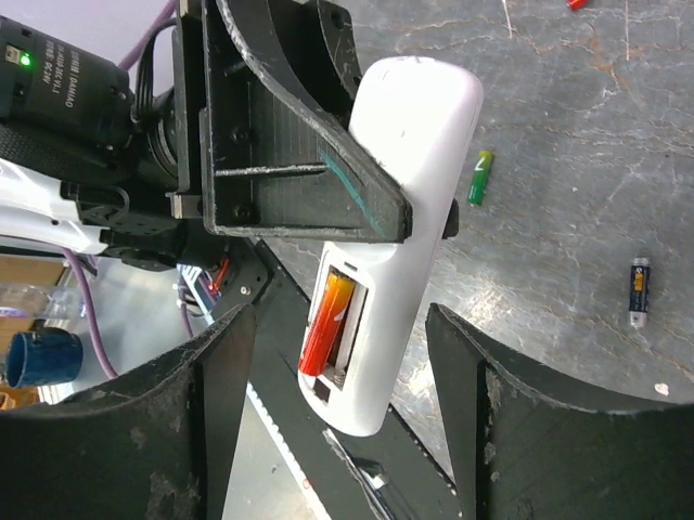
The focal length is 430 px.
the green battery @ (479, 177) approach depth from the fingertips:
175 mm
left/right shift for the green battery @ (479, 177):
109 mm to the right
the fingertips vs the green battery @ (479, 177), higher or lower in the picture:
lower
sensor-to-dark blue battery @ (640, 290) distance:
254 mm
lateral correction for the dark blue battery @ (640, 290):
right
